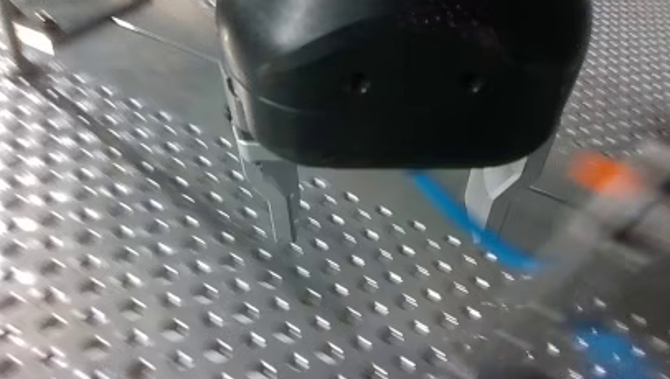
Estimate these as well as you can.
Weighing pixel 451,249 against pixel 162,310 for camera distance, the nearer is pixel 162,310.
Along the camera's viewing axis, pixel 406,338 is 21.3 cm out.
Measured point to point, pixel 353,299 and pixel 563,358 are 9.7 cm apart.
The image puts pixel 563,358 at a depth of 21.9 cm.
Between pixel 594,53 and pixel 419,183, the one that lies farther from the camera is pixel 594,53.
